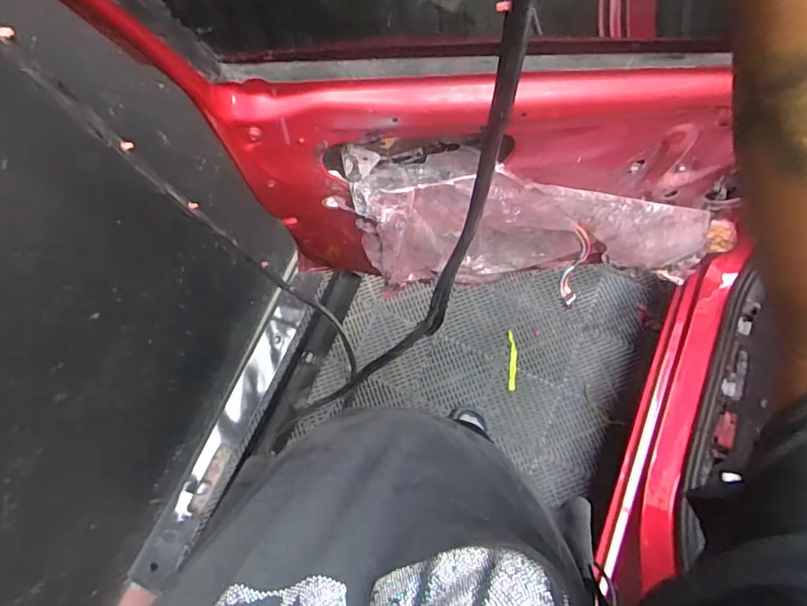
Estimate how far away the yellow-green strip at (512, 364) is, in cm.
148.2
